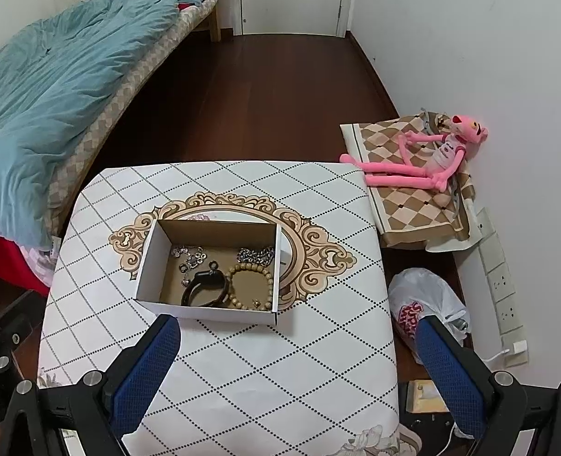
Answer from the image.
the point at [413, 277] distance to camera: 75.6 cm
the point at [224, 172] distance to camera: 50.7 cm
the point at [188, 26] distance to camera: 113.1 cm
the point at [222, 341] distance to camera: 35.1 cm
